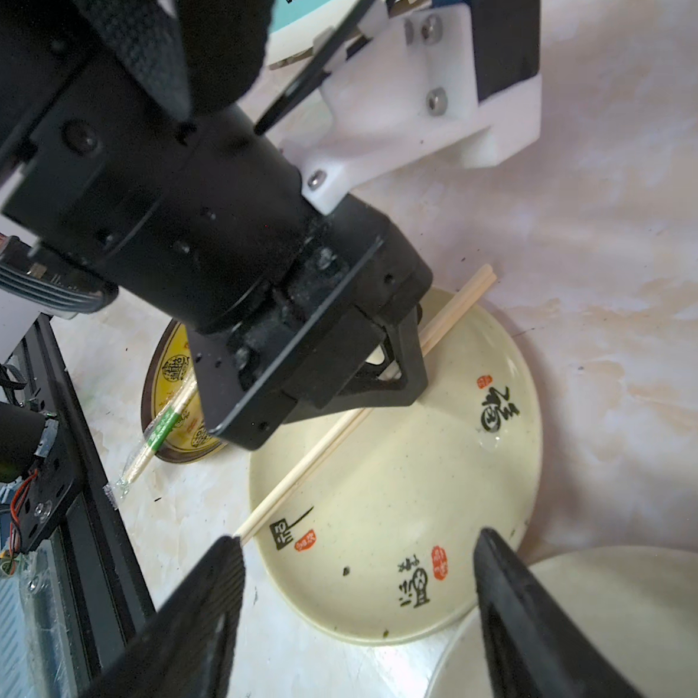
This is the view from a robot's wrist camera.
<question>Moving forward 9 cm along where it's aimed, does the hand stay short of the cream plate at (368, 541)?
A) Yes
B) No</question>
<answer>B</answer>
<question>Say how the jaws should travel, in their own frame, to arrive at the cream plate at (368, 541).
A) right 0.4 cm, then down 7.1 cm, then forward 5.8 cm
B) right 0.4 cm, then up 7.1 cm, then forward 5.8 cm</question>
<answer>A</answer>
